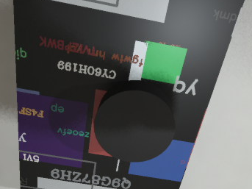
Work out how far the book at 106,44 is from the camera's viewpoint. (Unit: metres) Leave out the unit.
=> 0.172
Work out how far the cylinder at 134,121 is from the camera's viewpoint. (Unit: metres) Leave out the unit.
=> 0.167
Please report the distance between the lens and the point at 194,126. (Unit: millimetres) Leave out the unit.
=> 190
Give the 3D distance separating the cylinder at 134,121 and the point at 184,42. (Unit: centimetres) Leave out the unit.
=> 6.1
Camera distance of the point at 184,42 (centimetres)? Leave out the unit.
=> 16.9
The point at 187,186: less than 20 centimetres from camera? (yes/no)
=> No.
